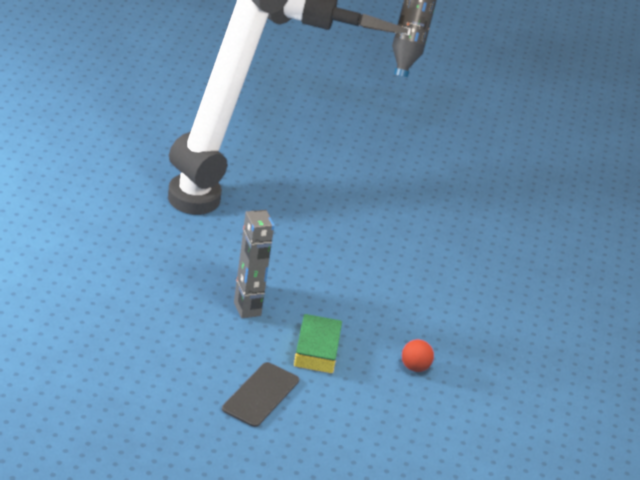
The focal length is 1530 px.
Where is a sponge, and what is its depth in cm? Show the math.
Pixel: (318, 343)
Edges: (299, 340), (337, 347)
Span in pixels = sqrt((337 - 299)**2 + (347 - 340)**2) = 39 px
True span ~ 6.8 cm
Depth = focal length * true span / span in pixels = 1530 * 6.8 / 39 = 266.8 cm
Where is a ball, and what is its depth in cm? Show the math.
Pixel: (417, 355)
Edges: (402, 356), (433, 356)
Span in pixels = 433 - 402 = 31 px
True span ~ 5.4 cm
Depth = focal length * true span / span in pixels = 1530 * 5.4 / 31 = 266.5 cm
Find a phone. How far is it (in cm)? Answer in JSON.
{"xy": [260, 394], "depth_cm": 257.4}
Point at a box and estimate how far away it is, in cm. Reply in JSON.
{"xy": [253, 263], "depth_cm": 266.6}
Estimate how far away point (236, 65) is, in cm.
283.4
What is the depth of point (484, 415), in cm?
262.0
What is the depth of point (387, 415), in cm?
258.7
